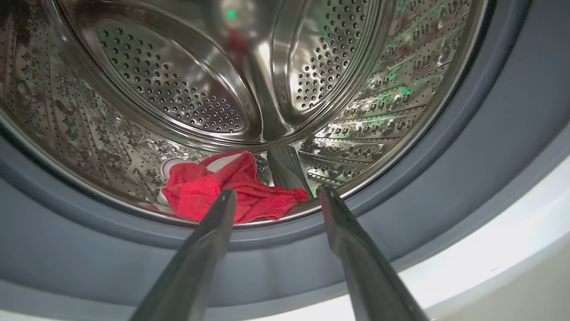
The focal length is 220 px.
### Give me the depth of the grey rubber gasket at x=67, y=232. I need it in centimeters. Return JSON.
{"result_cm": 14.0}

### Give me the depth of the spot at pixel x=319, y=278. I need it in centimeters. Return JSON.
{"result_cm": 17.7}

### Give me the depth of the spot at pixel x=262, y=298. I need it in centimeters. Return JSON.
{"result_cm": 17.2}

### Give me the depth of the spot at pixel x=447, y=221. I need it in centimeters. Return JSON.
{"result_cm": 14.3}

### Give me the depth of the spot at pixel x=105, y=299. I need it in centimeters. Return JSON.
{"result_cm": 13.0}

